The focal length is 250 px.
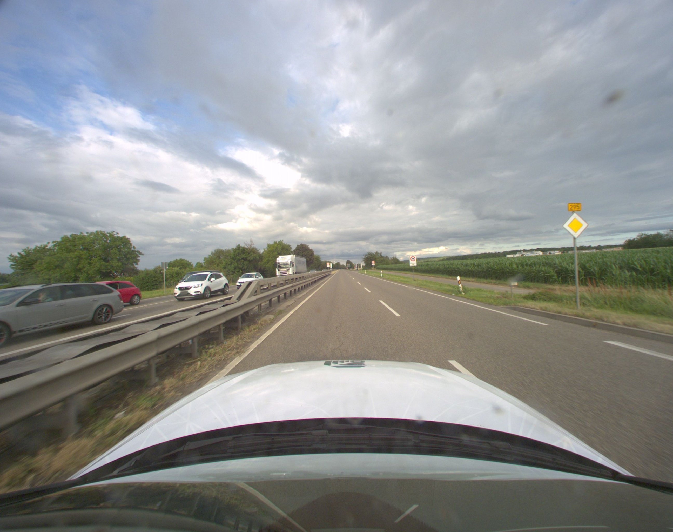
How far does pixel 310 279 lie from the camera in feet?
65.8

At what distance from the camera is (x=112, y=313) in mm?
8846

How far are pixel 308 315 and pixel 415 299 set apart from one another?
19.1 feet

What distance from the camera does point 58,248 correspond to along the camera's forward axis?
5072cm

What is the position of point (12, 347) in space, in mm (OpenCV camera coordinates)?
(-7486, 1857, 5737)

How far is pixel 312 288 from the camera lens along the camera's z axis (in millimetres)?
18869

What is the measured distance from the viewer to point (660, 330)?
5113 mm

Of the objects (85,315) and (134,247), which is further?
(134,247)

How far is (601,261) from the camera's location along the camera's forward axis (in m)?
16.8

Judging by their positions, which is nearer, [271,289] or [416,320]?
[416,320]

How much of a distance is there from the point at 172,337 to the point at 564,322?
8.84 meters

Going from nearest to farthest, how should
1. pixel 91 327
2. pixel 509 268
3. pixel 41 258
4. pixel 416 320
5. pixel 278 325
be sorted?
pixel 278 325 → pixel 416 320 → pixel 91 327 → pixel 509 268 → pixel 41 258

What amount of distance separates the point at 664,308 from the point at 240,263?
155 ft

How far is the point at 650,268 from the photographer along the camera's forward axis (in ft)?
47.1

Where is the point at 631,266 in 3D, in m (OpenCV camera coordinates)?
(17.50, 0.13, 15.21)

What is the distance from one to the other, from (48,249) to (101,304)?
77.6m

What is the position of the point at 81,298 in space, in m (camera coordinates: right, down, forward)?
(-8.02, 1.04, 7.78)

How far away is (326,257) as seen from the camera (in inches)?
2130

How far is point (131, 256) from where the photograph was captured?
58458 mm

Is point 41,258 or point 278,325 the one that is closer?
point 278,325

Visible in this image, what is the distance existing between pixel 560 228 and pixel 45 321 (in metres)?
14.9

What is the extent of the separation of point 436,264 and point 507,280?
19947mm

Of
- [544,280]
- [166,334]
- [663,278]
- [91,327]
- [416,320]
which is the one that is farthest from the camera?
[544,280]
